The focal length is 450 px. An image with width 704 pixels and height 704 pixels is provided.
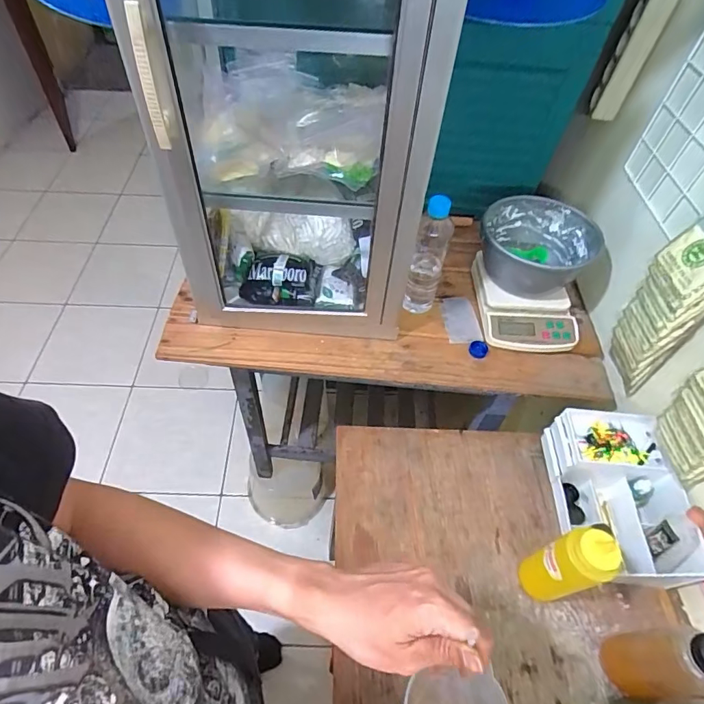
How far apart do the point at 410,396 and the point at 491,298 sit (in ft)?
2.75

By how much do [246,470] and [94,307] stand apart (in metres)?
1.02

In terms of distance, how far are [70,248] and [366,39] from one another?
2014mm

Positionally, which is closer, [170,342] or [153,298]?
[170,342]

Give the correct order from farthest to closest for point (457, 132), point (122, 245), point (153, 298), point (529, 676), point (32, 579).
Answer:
1. point (122, 245)
2. point (153, 298)
3. point (457, 132)
4. point (529, 676)
5. point (32, 579)

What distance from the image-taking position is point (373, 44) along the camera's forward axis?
46.5 cm

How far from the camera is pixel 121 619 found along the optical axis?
277 mm

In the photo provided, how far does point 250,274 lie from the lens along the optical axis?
756mm

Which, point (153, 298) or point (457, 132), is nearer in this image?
point (457, 132)

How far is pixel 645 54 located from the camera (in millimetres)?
717

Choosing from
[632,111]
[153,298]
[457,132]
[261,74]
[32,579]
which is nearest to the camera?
[32,579]

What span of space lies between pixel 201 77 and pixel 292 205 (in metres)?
0.33

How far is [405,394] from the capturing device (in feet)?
5.33

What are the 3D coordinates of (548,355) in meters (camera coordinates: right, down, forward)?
(0.338, 0.005, 0.805)

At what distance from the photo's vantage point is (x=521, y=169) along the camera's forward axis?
955 millimetres

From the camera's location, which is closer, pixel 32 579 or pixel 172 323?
pixel 32 579

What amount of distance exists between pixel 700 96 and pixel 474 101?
0.32m

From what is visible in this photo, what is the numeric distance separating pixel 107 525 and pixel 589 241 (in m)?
0.82

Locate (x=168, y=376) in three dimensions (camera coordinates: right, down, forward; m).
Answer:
(-0.691, 0.091, 1.648)

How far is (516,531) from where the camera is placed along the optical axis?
2.410 feet

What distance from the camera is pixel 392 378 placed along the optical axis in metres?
0.77

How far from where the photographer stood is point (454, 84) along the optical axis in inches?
29.80

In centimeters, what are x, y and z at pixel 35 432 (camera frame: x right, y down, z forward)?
(-23.0, 5.8, 31.5)
